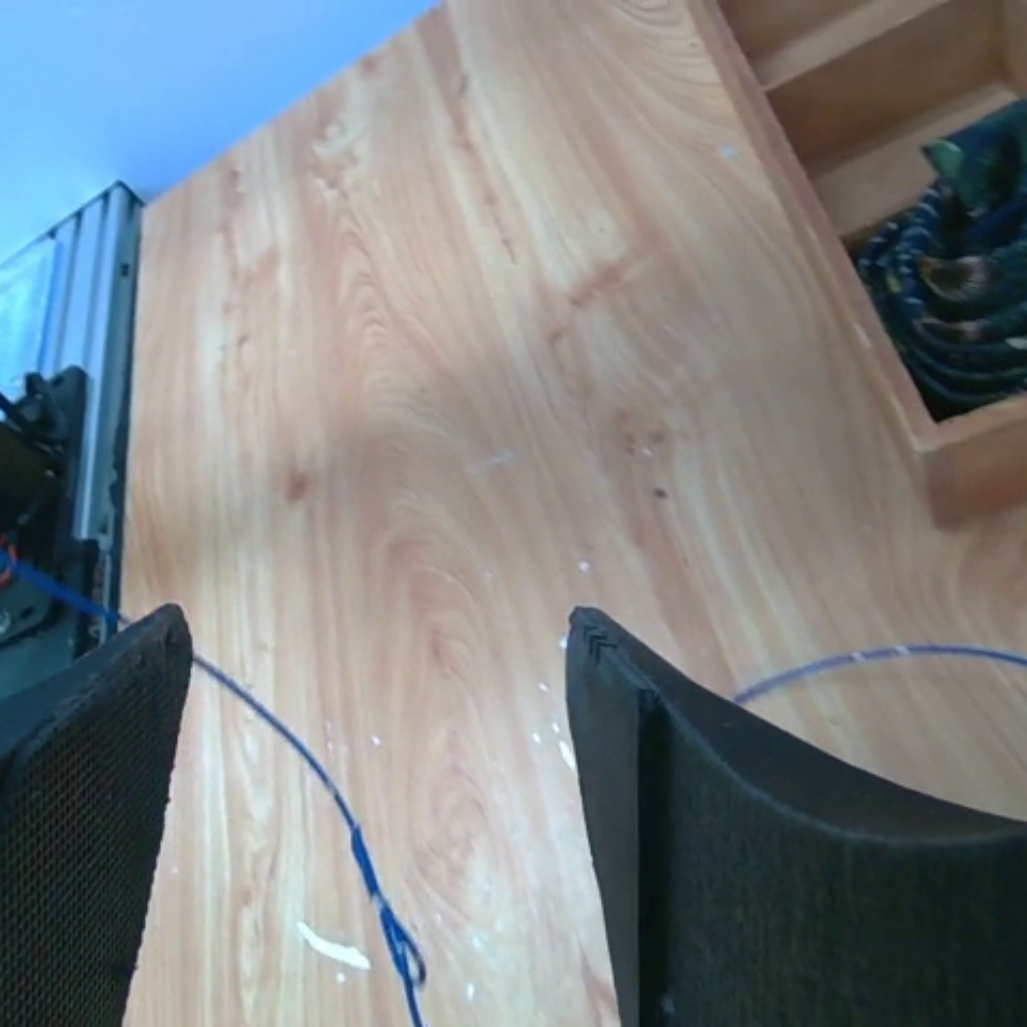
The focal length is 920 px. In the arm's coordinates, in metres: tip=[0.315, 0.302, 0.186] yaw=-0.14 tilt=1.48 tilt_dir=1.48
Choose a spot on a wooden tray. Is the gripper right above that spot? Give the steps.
Wooden tray: at (876, 73)
Going straight down, the gripper lands at: (673, 863)
Offset right in the image ≈ 0.130 m
Offset up in the image ≈ 0.260 m
Image right, in the arm's axes = (cos(yaw), sin(yaw)) = (cos(-0.14), sin(-0.14)) = (0.990, -0.140)
Image up, in the arm's axes = (-sin(yaw), cos(yaw)) = (0.140, 0.990)
Move = offset right × image right + offset up × image up = 0.130 × (0.990, -0.140) + 0.260 × (0.140, 0.990) = (0.165, 0.239) m
Target = tip + move = (0.315, 0.302) + (0.165, 0.239) = (0.480, 0.541) m
Length of the move = √(0.165² + 0.239²) = 0.290 m
Lined up (within 0.02 m)? 0.290 ≥ 0.02, so no
